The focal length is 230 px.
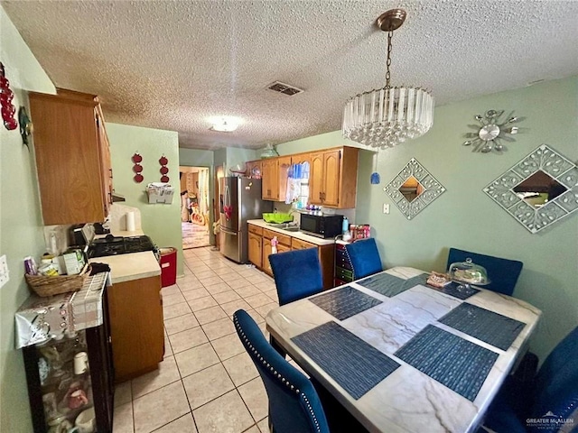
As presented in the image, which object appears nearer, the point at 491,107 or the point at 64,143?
the point at 64,143

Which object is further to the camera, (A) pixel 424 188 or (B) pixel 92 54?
(A) pixel 424 188

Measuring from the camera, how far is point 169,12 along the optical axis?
116cm

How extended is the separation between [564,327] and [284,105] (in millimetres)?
3036

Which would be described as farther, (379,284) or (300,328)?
(379,284)

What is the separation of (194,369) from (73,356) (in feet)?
3.11

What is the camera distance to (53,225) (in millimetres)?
1408

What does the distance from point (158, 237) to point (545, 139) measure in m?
4.59

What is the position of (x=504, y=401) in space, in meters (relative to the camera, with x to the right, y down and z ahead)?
(1.10, 0.95, 1.20)

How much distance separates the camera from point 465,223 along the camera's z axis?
227 centimetres

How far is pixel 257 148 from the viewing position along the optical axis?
17.3ft

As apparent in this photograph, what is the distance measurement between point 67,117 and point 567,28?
2.80 meters

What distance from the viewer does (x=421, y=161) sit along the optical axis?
259cm

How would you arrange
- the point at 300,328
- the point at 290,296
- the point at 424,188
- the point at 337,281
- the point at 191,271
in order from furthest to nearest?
1. the point at 191,271
2. the point at 337,281
3. the point at 424,188
4. the point at 290,296
5. the point at 300,328

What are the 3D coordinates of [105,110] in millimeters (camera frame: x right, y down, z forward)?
(-2077, -1199, 2641)

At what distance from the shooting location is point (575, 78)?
1696 mm

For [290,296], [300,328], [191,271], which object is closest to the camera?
[300,328]

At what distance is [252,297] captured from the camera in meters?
3.27

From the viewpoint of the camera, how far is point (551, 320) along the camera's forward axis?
185 cm

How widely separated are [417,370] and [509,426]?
20.1 inches

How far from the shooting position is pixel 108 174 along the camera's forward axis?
2199 mm

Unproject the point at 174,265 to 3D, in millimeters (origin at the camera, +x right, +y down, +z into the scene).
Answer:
(-1783, 768, 3646)

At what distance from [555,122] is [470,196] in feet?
2.47
